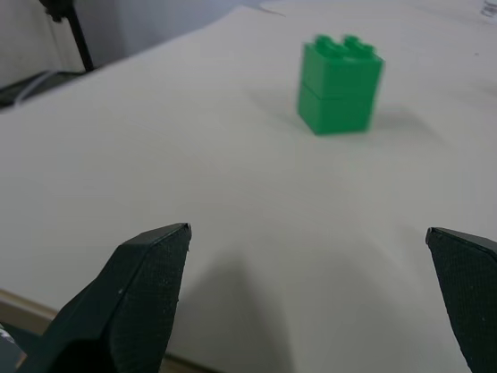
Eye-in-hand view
What gripper opening do I need for the green cube? Use cm.
Answer:
4.4
